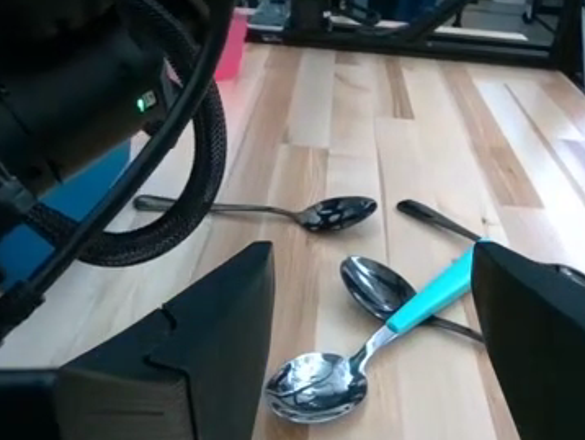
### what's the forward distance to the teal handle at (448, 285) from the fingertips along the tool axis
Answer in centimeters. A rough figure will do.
17 cm.

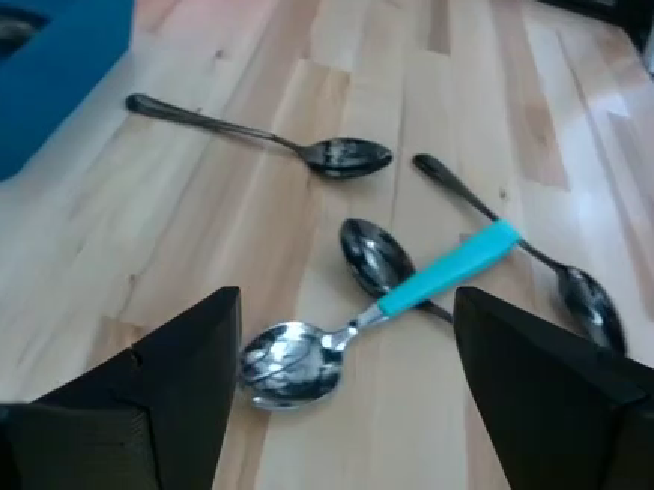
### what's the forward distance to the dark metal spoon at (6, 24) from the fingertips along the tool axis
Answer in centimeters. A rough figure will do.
24 cm.

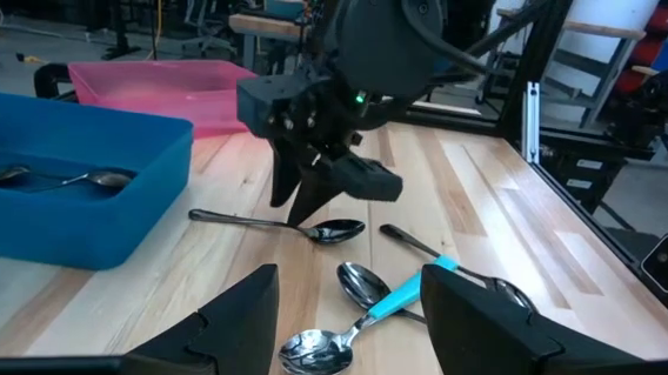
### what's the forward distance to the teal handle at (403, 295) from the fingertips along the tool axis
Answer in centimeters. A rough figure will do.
16 cm.

